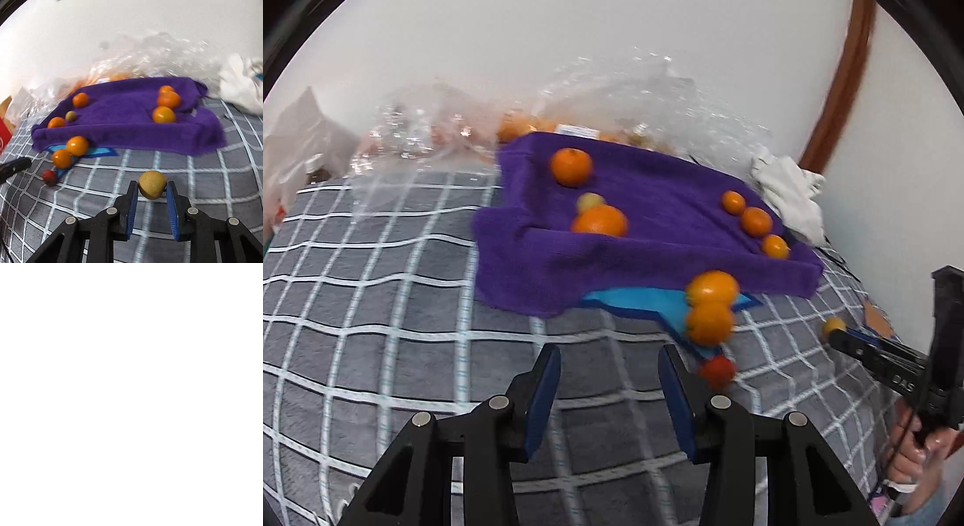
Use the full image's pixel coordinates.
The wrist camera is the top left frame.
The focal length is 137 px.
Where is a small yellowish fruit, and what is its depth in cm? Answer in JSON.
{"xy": [152, 185], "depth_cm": 11.6}
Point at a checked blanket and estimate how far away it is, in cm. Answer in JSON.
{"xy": [227, 176], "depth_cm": 14.2}
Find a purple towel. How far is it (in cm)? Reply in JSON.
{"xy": [122, 119], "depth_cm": 24.4}
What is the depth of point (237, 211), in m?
0.112
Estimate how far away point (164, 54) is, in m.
0.344
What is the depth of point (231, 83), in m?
0.228
